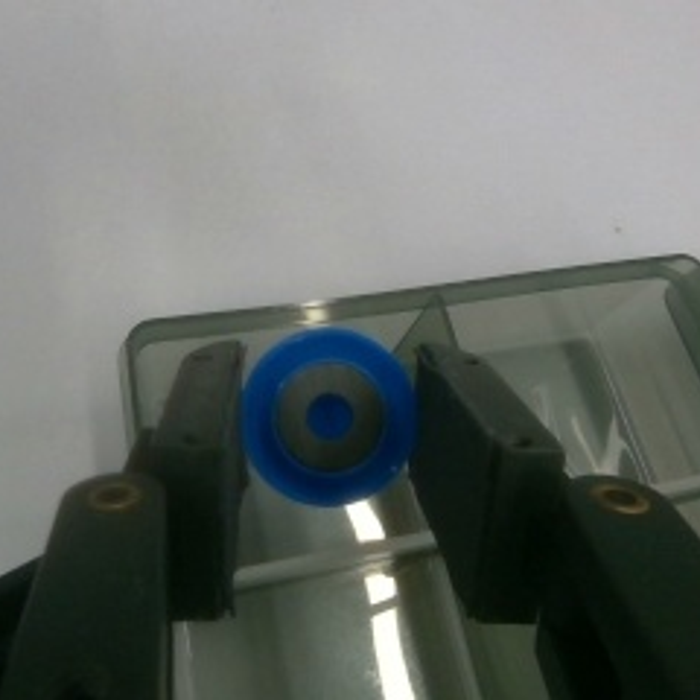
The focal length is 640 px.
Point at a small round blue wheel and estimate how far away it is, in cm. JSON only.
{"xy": [328, 409], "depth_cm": 9.4}
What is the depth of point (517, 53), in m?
0.228
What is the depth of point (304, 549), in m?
0.152
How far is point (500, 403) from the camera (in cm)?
7.9
